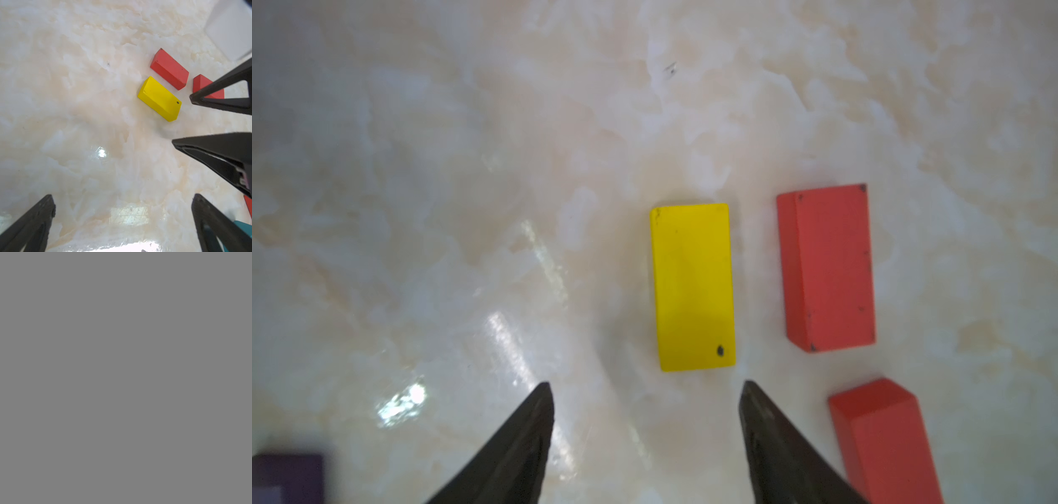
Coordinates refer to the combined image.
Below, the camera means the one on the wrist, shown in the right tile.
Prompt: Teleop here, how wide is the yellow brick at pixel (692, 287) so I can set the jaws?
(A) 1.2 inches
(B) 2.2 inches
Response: A

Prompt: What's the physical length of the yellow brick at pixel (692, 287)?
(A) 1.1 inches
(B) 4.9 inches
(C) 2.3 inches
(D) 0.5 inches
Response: C

